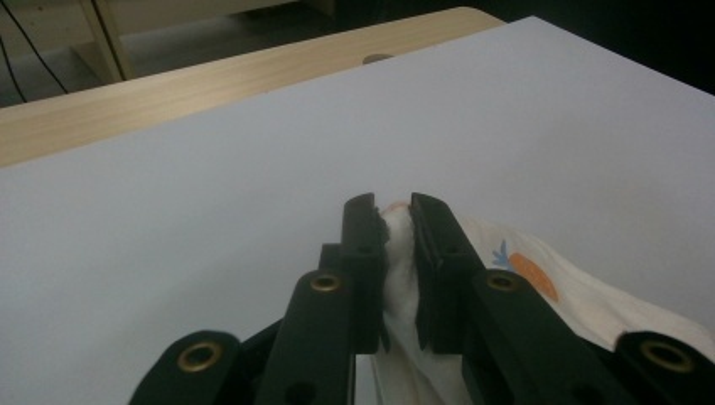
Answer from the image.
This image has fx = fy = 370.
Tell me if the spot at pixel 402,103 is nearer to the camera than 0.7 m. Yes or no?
Yes
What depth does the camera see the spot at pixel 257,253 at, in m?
Around 0.189 m
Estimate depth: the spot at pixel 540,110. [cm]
Around 31.9 cm
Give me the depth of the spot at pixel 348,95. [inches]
Around 11.7 in
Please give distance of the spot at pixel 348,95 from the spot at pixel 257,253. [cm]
Around 16.2 cm
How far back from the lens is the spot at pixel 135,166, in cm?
Around 21.8 cm
